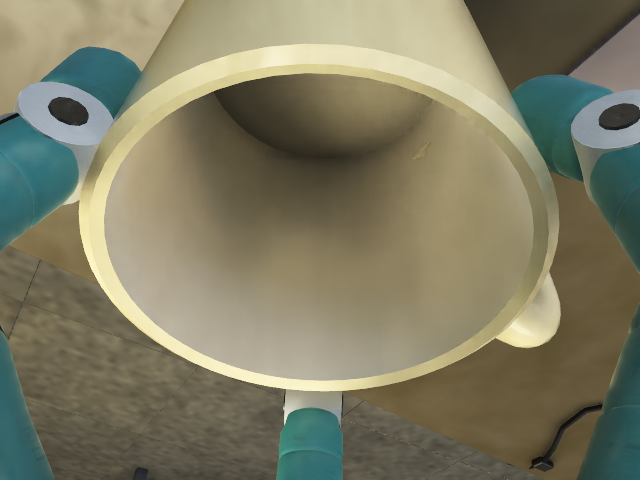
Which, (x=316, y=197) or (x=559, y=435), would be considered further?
(x=559, y=435)

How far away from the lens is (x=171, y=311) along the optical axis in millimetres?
118

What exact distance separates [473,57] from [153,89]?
48mm

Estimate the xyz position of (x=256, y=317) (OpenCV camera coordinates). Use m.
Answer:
(-0.015, 0.018, 0.134)

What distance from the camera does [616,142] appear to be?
79 millimetres

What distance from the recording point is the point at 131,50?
206mm

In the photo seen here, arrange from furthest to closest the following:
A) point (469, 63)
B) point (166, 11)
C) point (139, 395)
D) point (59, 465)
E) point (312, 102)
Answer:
1. point (59, 465)
2. point (139, 395)
3. point (166, 11)
4. point (312, 102)
5. point (469, 63)

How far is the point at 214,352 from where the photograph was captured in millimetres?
121

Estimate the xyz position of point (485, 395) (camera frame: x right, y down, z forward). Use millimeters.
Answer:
(104, 98, 352)

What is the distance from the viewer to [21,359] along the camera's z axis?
1654 millimetres

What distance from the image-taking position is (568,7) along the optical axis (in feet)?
0.62

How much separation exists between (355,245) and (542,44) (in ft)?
0.36

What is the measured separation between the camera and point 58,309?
1.49 metres

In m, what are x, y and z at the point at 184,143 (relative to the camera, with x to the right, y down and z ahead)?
(-0.034, -0.024, 0.141)

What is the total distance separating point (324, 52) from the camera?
7.2 cm

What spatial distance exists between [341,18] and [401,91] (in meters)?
0.09

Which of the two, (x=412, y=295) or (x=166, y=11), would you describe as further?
(x=166, y=11)

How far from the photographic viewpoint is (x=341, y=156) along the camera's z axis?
0.18 metres

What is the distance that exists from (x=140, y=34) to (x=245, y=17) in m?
0.14

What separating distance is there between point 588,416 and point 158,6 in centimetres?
34.7

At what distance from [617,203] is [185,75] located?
0.199 feet

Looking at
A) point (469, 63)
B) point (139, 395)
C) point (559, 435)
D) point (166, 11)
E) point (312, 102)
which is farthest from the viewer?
point (139, 395)

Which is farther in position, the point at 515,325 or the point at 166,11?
the point at 166,11
